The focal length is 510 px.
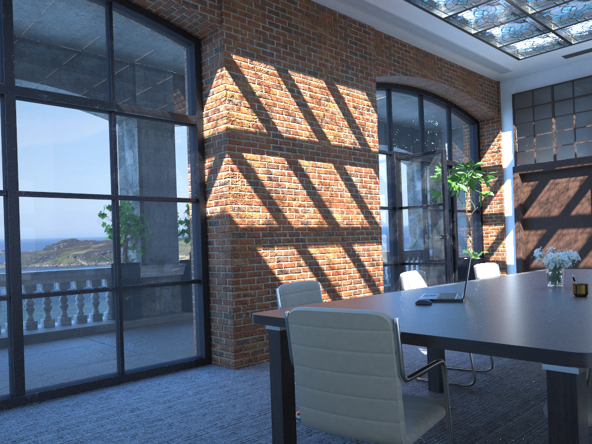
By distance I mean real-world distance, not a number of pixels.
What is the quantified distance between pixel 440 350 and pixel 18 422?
125 inches

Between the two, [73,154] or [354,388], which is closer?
[354,388]

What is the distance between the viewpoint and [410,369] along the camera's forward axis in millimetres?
4765

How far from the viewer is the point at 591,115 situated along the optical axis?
810cm

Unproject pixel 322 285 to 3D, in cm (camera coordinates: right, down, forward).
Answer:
(31, 49, 589)

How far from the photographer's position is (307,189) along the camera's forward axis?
5.76 metres

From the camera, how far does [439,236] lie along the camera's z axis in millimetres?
7227

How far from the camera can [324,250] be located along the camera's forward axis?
5916 millimetres

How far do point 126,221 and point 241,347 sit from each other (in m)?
1.64

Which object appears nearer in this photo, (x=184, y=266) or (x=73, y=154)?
(x=73, y=154)

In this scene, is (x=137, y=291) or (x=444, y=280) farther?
(x=444, y=280)

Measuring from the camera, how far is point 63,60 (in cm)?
443

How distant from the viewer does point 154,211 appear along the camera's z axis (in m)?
4.98

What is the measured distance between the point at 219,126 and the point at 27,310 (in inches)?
94.6

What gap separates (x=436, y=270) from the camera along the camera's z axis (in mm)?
7263

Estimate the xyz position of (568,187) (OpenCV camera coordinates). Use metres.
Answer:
(4.50, -0.92, 8.47)

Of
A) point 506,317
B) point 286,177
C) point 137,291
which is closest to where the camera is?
point 506,317

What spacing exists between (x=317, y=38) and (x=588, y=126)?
494 cm

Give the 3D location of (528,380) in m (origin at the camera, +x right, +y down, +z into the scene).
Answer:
(1.93, 1.15, 4.26)

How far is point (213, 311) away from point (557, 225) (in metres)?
6.30

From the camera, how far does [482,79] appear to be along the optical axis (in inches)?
346

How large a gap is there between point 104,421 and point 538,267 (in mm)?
7652

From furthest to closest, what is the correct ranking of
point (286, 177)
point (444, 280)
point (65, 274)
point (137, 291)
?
point (444, 280) → point (286, 177) → point (137, 291) → point (65, 274)
